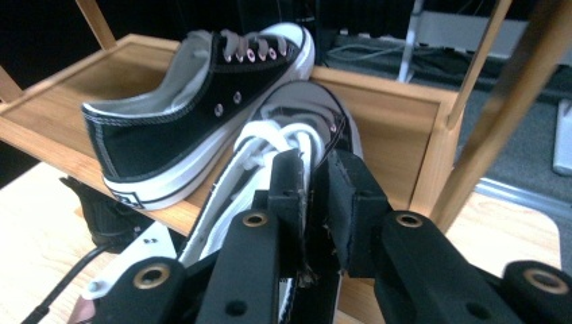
[request] Please compare the spot at (393, 53) and the spot at (529, 232) and say which is nearer to the camera.
[reply] the spot at (529, 232)
[request] quick check: the spot at (68, 301) or the spot at (447, 26) closer to cam?
[reply] the spot at (68, 301)
[request] From the camera, how far is the spot at (367, 120)?
[reply] roughly 26.1 cm
